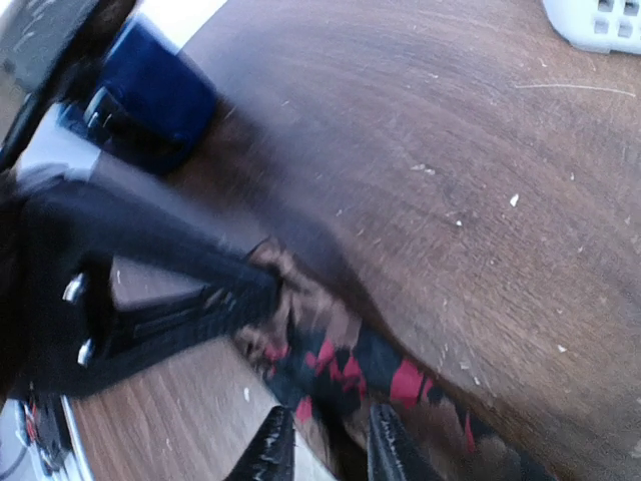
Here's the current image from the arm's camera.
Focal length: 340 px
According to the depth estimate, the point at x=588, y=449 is 66 millimetres from the camera.
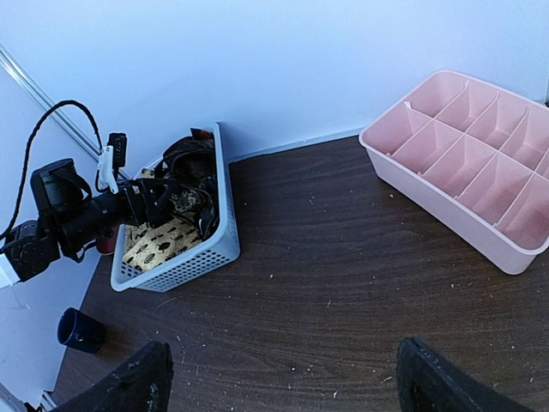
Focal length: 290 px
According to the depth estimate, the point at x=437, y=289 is 317 millimetres from the camera.
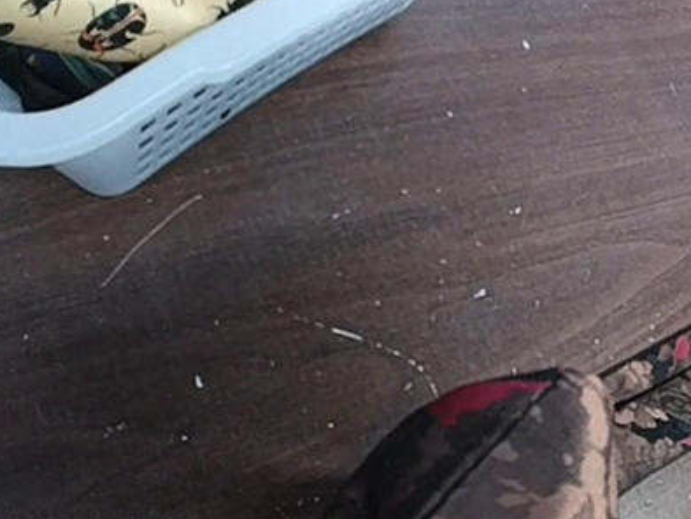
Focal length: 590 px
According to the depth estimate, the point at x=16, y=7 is 141 millimetres from the camera.
